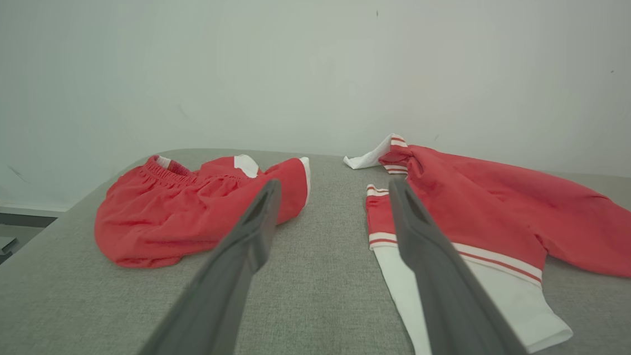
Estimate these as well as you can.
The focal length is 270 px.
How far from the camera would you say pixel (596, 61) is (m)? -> Estimated at 0.54 m.
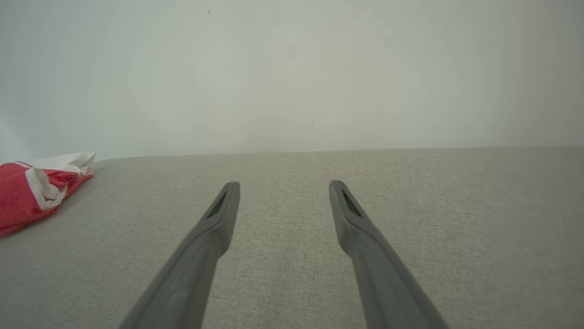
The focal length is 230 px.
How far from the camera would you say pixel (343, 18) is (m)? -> Estimated at 0.40 m.
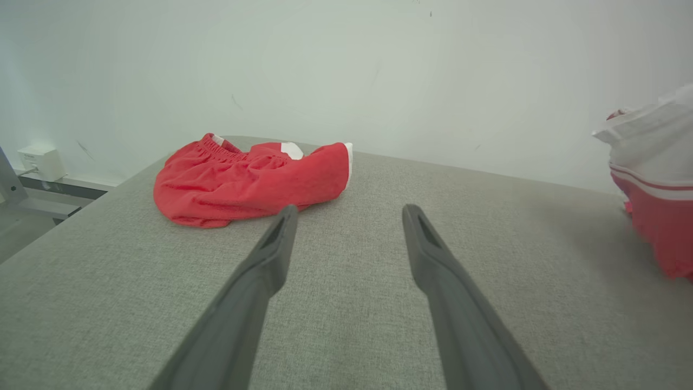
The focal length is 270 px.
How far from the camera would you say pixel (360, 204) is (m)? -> Estimated at 0.32 m.
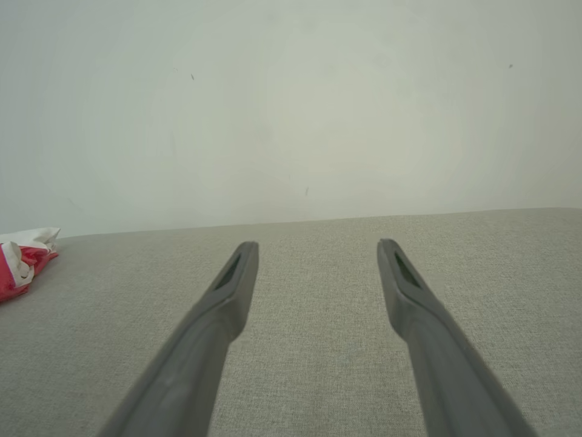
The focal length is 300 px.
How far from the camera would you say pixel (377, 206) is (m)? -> Estimated at 0.62 m.
